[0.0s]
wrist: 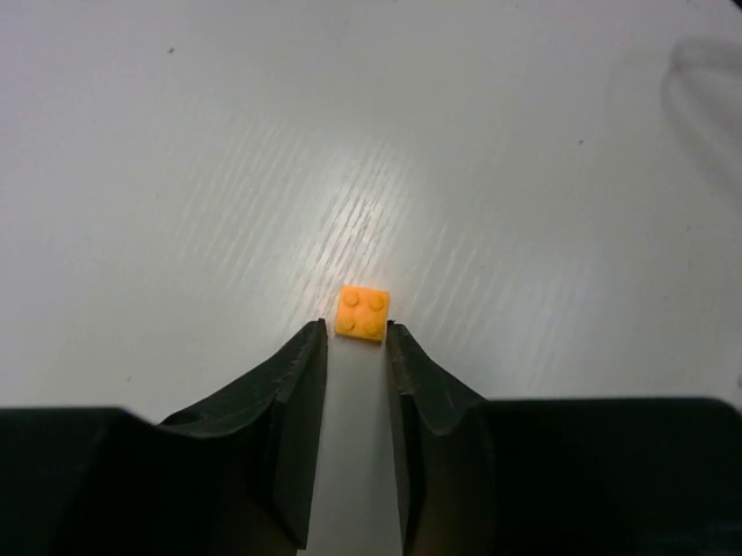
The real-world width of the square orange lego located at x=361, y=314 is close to 16mm.
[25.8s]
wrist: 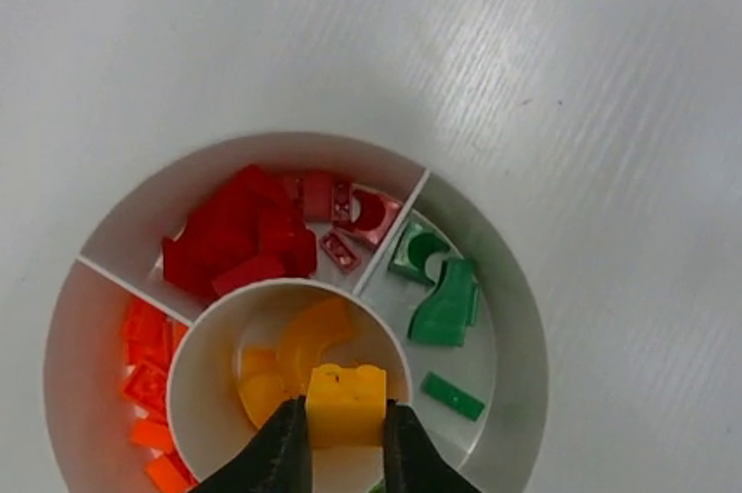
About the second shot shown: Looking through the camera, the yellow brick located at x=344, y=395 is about 137mm away.
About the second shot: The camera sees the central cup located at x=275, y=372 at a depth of 208mm.
